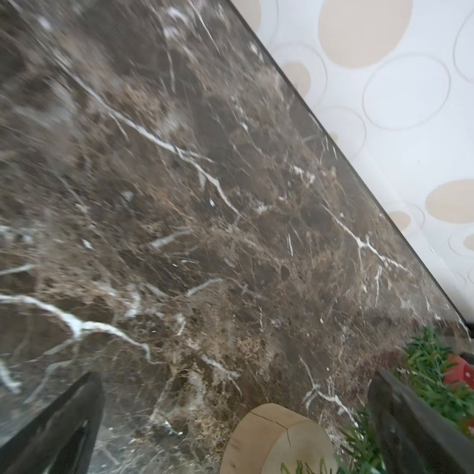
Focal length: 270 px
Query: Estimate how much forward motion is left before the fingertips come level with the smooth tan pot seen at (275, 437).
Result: 6.9 cm
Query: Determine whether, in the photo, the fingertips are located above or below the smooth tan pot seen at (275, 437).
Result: above
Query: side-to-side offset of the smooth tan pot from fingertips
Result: right 3.6 cm
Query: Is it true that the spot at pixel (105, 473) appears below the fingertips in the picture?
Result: yes
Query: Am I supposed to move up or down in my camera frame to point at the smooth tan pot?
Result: down
